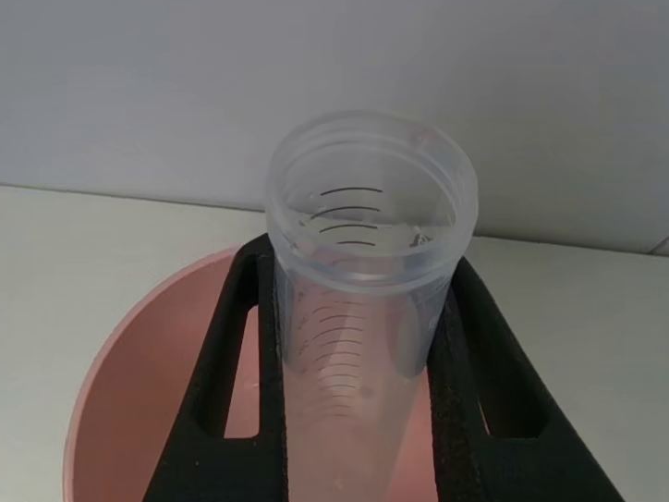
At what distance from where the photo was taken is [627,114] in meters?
0.262

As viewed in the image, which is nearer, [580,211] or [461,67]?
[461,67]

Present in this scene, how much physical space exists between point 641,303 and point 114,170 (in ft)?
0.929

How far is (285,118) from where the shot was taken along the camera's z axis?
0.255m

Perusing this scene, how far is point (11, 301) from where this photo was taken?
25.8 cm

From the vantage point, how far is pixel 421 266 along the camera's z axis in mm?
98

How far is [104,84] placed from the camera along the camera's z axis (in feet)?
0.773

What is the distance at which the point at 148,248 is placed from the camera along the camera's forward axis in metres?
0.285

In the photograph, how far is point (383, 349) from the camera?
0.108 metres

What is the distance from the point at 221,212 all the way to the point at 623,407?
22.0 centimetres

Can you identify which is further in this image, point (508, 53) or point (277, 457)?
point (508, 53)

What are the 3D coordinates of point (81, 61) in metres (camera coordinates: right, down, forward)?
(-0.097, -0.073, 0.226)

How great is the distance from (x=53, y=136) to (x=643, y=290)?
1.024 feet

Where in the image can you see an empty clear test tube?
(359, 317)

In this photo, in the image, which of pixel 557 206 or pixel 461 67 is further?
pixel 557 206

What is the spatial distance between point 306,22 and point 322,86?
0.100 feet

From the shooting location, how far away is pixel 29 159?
0.891 ft

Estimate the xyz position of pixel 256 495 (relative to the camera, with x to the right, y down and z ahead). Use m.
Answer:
(-0.009, 0.029, 0.070)
